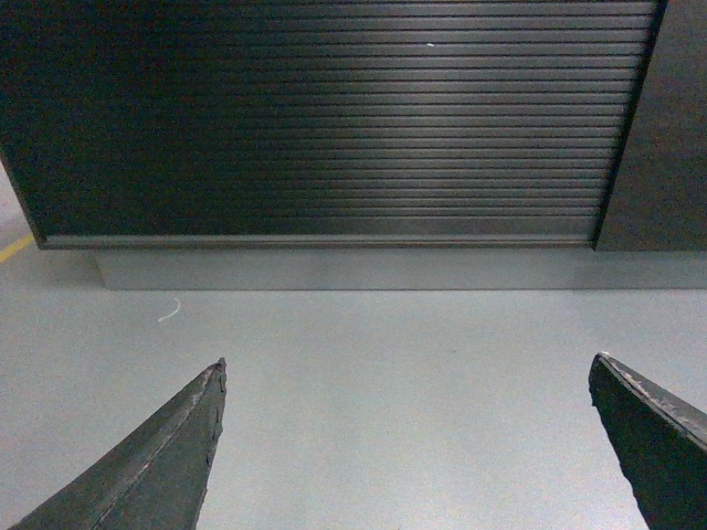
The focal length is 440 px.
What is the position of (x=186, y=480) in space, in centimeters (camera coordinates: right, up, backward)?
(-3.3, -3.9, -8.3)

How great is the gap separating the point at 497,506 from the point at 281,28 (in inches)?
35.96

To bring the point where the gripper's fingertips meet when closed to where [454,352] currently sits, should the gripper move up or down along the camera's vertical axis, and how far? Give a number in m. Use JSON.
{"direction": "down", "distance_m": 0.152}

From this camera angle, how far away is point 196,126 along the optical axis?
934mm

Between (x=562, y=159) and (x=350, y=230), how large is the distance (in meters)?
0.49

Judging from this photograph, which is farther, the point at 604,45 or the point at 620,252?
the point at 620,252

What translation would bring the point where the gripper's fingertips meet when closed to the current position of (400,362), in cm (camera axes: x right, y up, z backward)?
(7.2, -16.8, -84.0)

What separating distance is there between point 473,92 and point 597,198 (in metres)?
0.38

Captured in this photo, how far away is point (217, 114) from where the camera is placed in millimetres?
920

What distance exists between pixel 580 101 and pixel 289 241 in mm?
697

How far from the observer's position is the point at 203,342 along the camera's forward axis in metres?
1.00

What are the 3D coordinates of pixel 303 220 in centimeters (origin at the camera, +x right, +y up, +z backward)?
(-13.8, 12.4, -103.4)

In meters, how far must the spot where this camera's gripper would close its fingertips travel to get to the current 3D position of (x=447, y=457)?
0.71

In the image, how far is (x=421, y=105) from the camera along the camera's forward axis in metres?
0.91

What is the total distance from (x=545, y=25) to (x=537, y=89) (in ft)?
0.37

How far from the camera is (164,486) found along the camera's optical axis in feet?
0.25

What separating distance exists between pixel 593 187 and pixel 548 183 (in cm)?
10.2

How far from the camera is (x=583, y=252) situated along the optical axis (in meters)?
1.11

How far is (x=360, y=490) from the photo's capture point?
0.69m

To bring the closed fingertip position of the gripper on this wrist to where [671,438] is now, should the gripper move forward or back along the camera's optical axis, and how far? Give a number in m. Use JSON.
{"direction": "back", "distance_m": 0.025}

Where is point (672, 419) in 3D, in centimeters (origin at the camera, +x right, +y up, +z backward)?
(5.3, -2.5, -7.6)

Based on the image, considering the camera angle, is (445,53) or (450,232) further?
(450,232)

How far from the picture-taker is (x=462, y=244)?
1054 mm

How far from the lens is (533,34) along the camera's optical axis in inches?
33.34
